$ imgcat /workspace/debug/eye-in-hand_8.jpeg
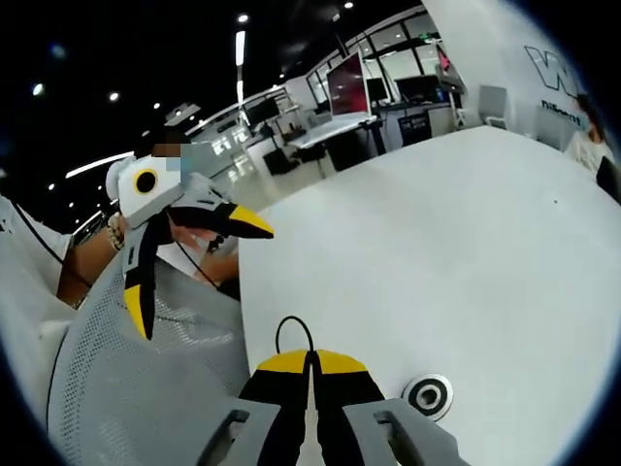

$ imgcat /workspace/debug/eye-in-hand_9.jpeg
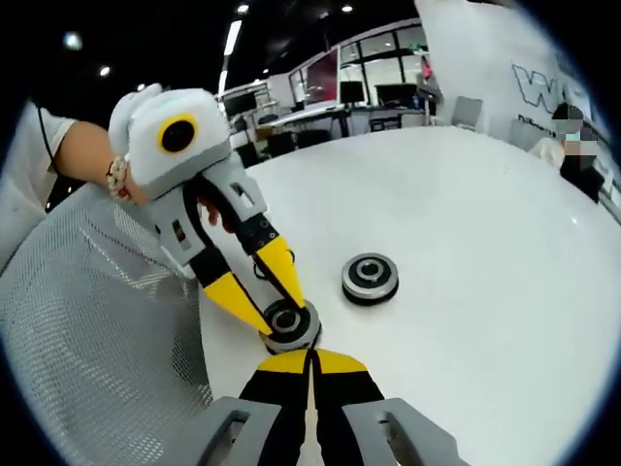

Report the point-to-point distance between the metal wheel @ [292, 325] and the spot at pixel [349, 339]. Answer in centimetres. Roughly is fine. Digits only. 4
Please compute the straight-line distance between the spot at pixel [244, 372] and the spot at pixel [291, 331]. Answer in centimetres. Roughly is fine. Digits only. 5
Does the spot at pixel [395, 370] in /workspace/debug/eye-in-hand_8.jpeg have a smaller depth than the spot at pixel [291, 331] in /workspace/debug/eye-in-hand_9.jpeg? No
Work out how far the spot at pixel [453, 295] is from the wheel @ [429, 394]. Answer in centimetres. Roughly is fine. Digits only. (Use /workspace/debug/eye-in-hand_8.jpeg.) 11
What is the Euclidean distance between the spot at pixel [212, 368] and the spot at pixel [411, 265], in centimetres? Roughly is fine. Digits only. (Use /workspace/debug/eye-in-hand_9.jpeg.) 18
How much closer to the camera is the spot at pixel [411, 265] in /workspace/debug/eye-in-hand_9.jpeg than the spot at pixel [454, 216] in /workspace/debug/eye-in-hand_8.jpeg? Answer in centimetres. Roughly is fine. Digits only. 10
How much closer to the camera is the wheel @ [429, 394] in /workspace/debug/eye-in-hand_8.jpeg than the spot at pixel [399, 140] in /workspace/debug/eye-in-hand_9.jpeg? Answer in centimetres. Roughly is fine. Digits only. 39
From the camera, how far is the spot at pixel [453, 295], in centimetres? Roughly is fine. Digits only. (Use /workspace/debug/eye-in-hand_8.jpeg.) 18
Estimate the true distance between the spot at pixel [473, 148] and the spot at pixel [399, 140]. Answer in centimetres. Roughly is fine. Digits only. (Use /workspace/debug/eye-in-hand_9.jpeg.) 23
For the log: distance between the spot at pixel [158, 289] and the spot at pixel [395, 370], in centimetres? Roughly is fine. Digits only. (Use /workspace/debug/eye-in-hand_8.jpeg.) 27
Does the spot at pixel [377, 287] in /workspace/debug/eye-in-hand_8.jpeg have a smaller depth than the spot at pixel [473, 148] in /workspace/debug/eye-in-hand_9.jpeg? Yes
